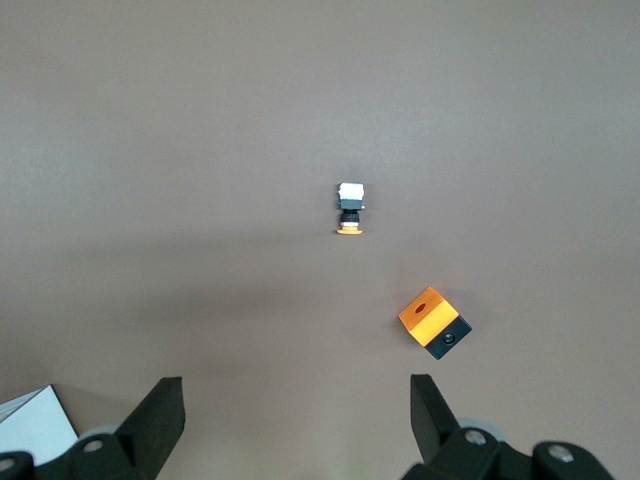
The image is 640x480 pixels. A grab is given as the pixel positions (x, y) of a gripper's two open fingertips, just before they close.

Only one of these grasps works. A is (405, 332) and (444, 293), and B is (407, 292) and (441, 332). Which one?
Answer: A

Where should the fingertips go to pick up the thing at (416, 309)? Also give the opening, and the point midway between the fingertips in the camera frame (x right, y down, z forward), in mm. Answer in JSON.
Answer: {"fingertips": [[419, 346], [453, 301]], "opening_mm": 87, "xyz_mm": [176, 127, 595]}

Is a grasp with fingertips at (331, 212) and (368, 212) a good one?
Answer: Yes

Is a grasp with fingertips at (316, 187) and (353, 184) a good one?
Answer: No

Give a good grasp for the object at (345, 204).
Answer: [[333, 208], [367, 208]]

